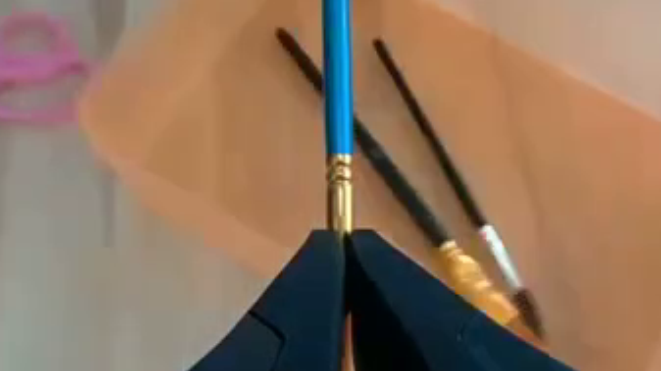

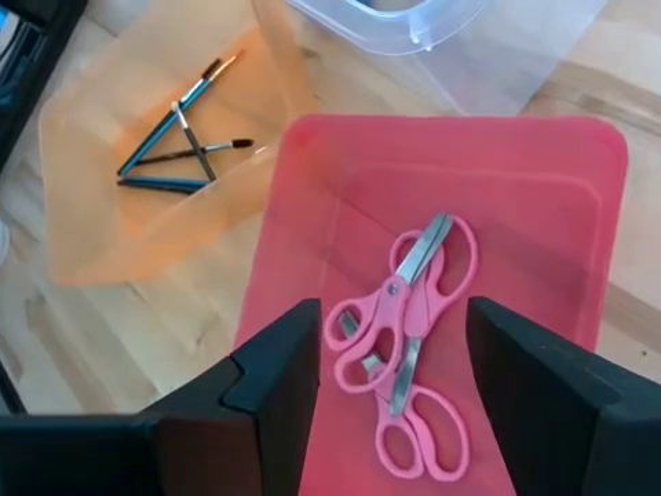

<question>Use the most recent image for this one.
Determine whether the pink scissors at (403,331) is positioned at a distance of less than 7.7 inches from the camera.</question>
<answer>no</answer>
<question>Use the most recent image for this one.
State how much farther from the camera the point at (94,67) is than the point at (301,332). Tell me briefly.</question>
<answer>Roughly 13.2 inches farther from the camera.</answer>
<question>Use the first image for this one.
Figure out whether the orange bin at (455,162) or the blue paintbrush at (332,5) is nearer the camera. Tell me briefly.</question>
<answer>The closer one is the blue paintbrush.</answer>
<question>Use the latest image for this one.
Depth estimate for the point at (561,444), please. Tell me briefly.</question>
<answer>Around 2.6 inches.</answer>
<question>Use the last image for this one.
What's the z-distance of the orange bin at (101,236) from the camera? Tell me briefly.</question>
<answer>About 16.7 inches.</answer>
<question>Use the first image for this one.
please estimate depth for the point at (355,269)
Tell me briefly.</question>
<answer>Around 3.6 inches.</answer>
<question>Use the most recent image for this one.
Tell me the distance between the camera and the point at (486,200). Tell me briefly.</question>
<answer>10.7 inches or so.</answer>
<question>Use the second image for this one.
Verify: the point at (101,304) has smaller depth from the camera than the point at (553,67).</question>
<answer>no</answer>
